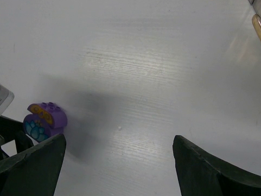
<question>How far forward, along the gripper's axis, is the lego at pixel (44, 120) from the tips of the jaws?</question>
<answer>Around 12.5 cm</answer>
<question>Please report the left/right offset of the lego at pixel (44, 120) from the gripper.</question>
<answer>Left by 12.5 cm</answer>
